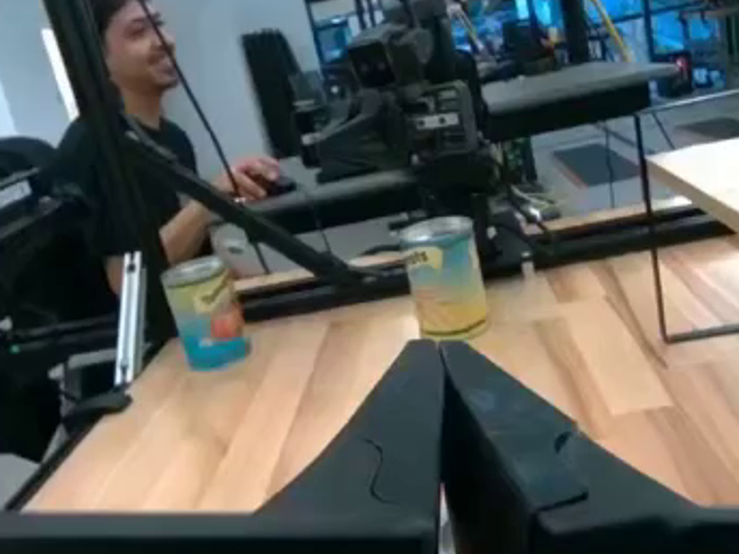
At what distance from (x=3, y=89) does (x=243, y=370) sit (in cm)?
478.4

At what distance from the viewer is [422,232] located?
2.024ft

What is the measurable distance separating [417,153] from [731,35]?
171.26 inches

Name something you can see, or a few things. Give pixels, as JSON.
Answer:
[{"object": "person", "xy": [136, 50]}]

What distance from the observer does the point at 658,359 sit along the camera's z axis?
1.682ft

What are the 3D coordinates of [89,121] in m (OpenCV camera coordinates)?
(-0.296, -0.165, 0.735)

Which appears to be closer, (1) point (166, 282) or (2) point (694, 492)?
(2) point (694, 492)

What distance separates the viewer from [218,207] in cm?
76.3

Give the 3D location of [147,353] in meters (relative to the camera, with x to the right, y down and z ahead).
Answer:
(-0.243, 0.083, 0.772)

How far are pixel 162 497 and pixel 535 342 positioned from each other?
0.313 metres

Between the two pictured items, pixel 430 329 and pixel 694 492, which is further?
pixel 430 329

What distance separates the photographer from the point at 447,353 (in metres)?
0.102

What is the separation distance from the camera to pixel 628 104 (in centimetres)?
106.1

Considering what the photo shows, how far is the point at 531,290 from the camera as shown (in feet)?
2.283

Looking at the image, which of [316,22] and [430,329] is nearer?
[430,329]

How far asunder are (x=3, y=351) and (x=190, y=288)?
329 mm

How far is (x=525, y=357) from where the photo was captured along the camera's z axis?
1.853 feet

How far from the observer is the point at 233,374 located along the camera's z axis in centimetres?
66.8
